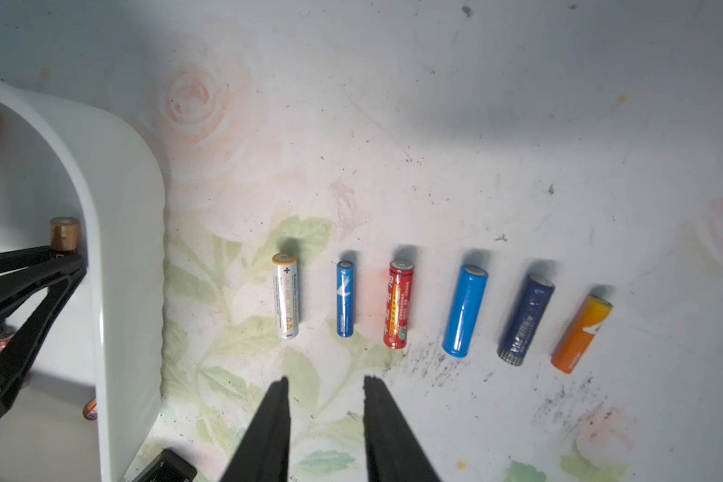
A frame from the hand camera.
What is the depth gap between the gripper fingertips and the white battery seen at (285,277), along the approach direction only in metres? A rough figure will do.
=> ~0.08 m
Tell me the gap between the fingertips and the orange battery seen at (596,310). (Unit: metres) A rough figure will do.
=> ~0.16 m
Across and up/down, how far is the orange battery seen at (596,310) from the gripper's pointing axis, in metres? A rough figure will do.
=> Right 0.15 m, down 0.03 m
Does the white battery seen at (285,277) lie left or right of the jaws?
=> Left
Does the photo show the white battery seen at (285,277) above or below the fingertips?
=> Above
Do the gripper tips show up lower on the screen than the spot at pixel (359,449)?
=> No
